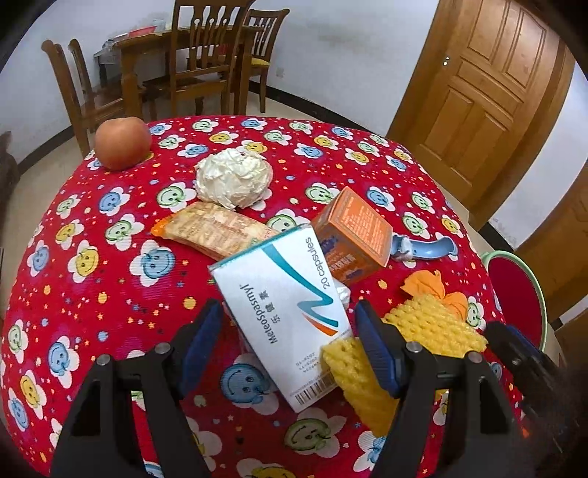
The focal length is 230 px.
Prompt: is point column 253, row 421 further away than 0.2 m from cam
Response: no

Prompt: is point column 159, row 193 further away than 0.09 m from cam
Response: yes

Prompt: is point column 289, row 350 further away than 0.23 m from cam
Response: no

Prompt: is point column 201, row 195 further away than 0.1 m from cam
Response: yes

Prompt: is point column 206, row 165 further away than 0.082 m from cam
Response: yes

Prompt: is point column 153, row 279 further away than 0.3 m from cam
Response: no

